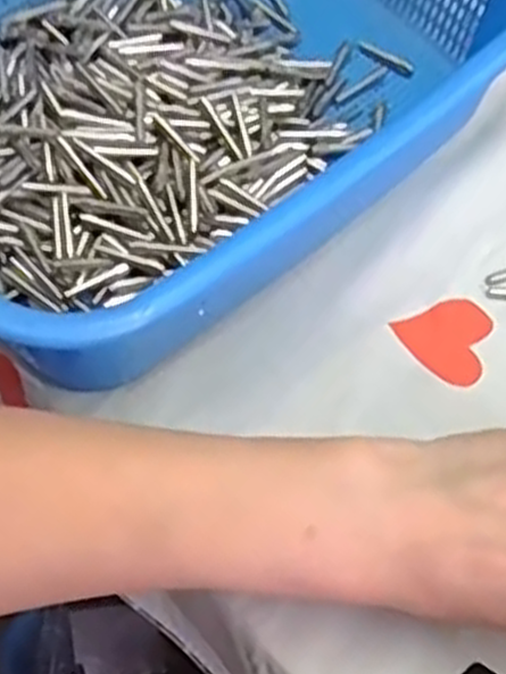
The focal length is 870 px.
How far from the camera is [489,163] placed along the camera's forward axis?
413 millimetres

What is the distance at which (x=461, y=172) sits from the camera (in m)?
0.41

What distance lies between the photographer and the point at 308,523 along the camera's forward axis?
246 mm

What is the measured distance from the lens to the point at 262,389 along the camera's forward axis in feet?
1.14

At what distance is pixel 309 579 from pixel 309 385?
0.378 ft

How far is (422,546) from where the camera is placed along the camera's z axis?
0.812ft

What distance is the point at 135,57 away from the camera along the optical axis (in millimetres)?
405

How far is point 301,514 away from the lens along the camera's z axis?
0.808 ft

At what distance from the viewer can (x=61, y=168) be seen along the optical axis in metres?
0.37

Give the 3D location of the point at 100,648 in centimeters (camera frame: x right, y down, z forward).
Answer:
(-17.4, 35.3, 94.1)

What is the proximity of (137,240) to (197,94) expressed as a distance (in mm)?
73

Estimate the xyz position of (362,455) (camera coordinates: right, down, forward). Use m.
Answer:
(0.033, 0.036, 0.260)

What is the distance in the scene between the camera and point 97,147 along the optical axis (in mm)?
375

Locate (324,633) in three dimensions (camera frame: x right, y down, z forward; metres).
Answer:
(0.025, 0.105, 0.295)

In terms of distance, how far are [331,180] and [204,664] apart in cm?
25.1
